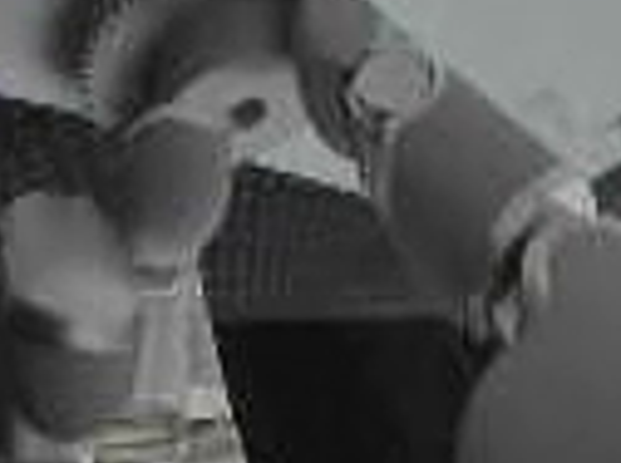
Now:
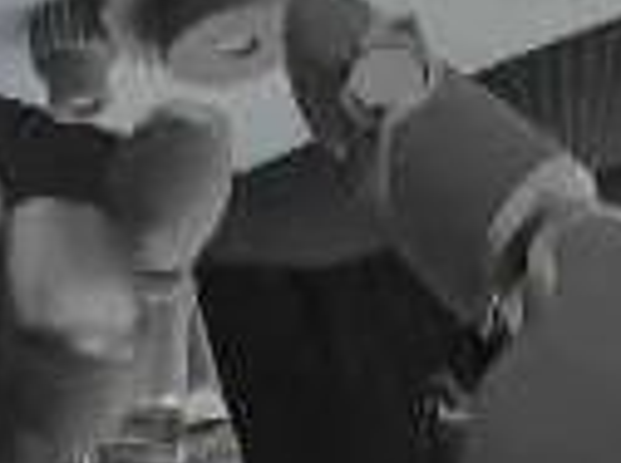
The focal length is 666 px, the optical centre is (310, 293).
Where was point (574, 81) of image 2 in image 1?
out of view
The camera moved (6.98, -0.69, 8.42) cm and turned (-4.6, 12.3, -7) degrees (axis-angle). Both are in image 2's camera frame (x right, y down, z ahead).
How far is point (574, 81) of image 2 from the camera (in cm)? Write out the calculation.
Match in image 1: out of view, so can't triangulate
Depth ≈ 32.7 cm
